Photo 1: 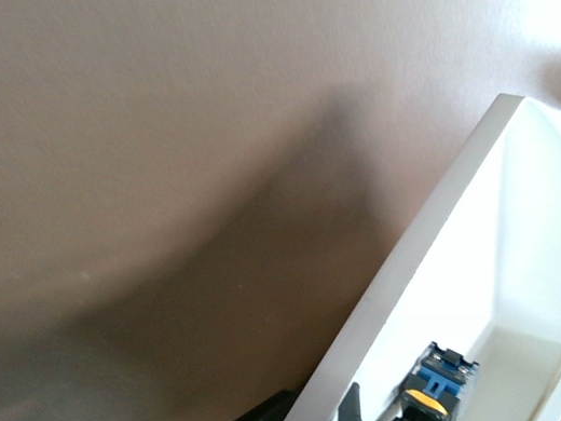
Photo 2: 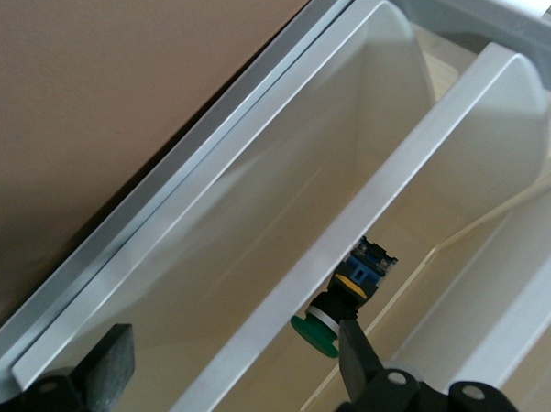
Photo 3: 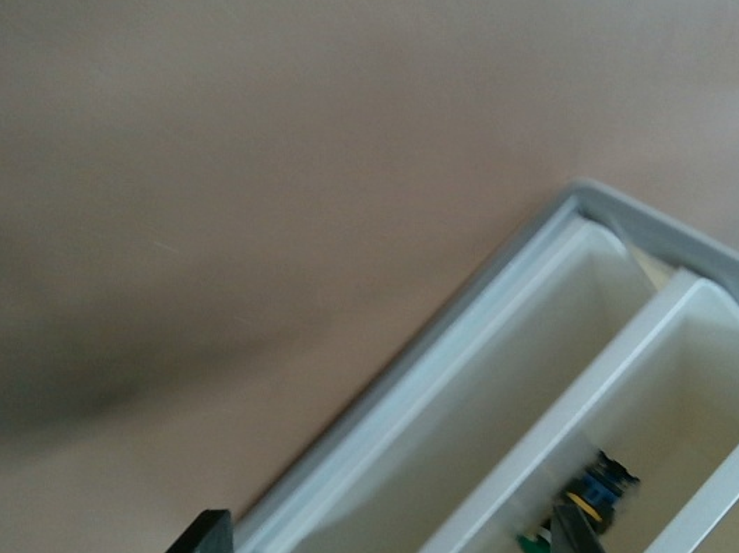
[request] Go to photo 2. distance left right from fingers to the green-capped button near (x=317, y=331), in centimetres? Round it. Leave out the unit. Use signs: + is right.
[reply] 5
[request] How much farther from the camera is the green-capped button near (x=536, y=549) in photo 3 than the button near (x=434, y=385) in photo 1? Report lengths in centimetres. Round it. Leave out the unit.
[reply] 8
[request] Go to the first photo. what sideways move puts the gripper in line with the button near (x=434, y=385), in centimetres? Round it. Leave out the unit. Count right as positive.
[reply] 6
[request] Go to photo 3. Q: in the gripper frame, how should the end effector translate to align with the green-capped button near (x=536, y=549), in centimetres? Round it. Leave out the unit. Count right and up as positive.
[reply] [7, -9]
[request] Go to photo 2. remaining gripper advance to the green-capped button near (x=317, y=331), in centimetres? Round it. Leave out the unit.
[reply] 6
